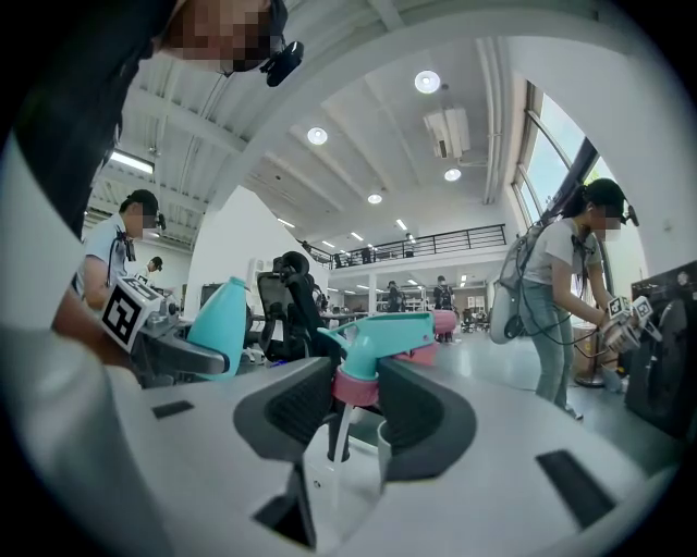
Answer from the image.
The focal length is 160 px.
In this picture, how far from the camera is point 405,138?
3831 millimetres
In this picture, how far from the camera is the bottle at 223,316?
175 millimetres
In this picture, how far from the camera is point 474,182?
4578 millimetres
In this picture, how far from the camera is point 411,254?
6137 millimetres
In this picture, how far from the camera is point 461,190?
5175 millimetres
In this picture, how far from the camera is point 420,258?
5638 millimetres
